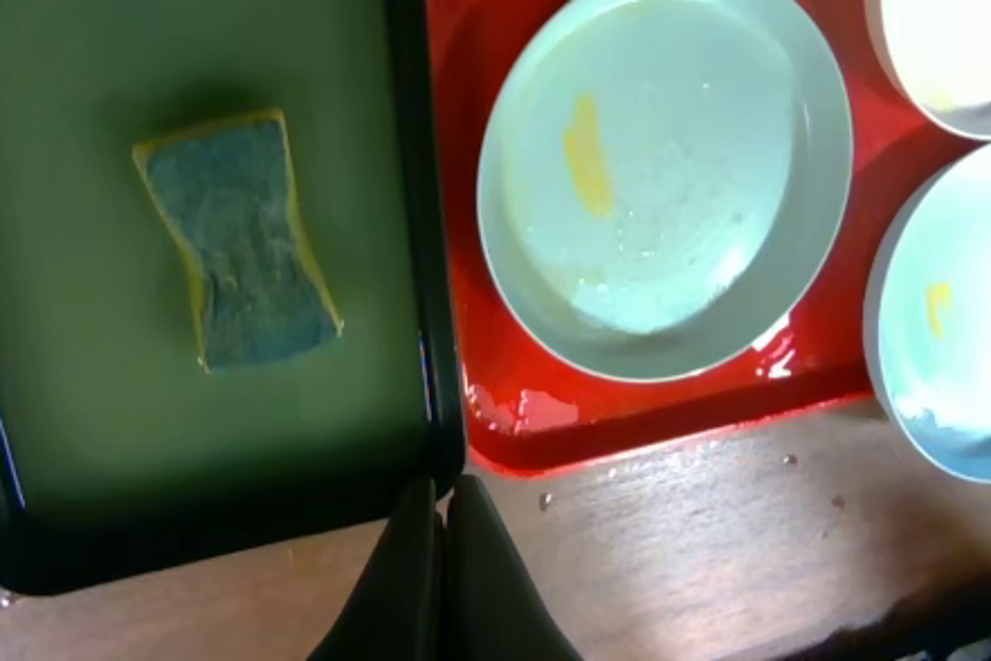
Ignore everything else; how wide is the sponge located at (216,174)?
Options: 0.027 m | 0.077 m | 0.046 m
0.046 m

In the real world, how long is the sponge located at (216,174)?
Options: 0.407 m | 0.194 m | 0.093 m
0.093 m

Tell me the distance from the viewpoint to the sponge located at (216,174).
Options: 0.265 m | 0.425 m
0.265 m

